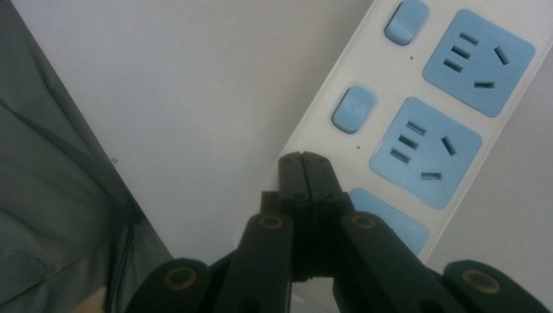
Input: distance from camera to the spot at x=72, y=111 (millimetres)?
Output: Approximately 188 millimetres.
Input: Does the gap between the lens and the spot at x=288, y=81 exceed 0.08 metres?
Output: yes
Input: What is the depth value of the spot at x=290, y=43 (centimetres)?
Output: About 14.3 centimetres from the camera.
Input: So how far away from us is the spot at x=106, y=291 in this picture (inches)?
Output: Roughly 7.7 inches from the viewpoint.
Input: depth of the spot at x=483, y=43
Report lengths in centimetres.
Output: It's 11.2 centimetres away.
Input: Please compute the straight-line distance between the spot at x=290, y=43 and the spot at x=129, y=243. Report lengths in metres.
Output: Roughly 0.194 metres in a straight line.
